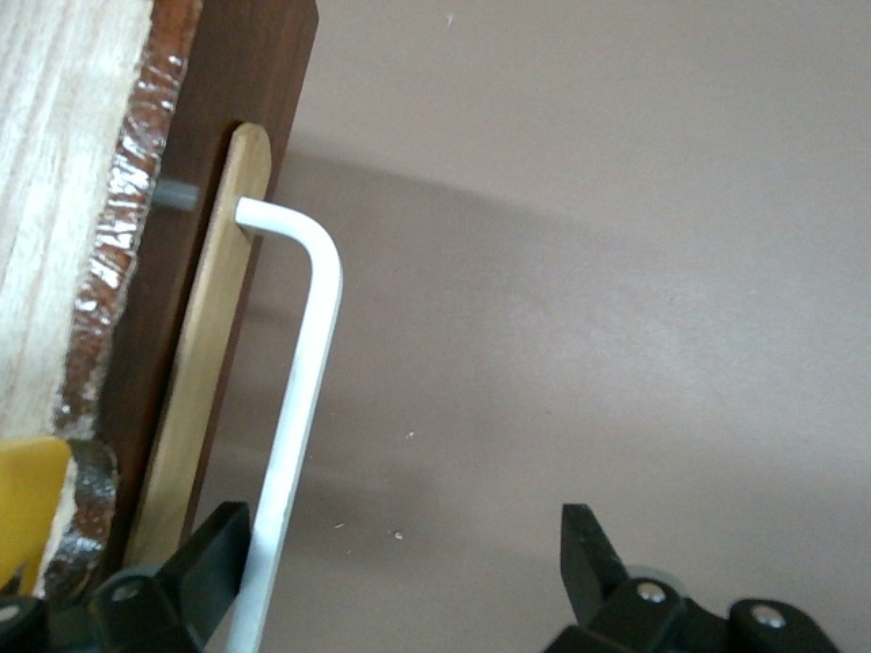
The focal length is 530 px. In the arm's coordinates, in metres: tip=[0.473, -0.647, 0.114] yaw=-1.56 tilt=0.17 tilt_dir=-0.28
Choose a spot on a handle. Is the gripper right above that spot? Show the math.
Handle: pixel (300, 393)
Spot straight below the gripper: (411, 463)
Gap right in the image ~ -0.028 m
Gap up in the image ~ 0.044 m
Image right, in the arm's axes = (cos(yaw), sin(yaw)) = (cos(-1.56), sin(-1.56)) = (0.011, -1.000)
Image up, in the arm's axes = (-sin(yaw), cos(yaw)) = (1.000, 0.011)
Move = gap right * image right + gap up * image up = -0.028 * (0.011, -1.000) + 0.044 * (1.000, 0.011) = (0.044, 0.028) m
New position = tip + move = (0.473, -0.647) + (0.044, 0.028) = (0.517, -0.619) m
Length of the move = sqrt(0.044**2 + 0.028**2) = 0.052 m
Lined up (within 0.02 m)? 0.052 >= 0.02, so no
